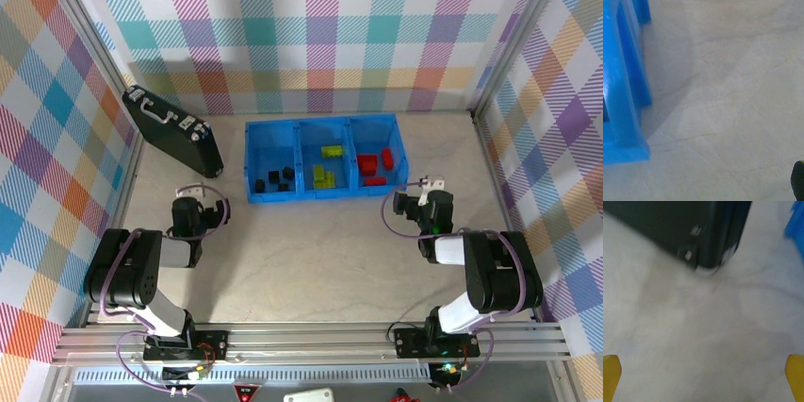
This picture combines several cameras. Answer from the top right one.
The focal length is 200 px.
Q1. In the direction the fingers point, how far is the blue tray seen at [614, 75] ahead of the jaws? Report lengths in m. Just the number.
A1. 0.027

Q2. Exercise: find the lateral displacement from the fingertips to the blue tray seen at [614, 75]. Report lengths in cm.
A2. 3.9 to the left

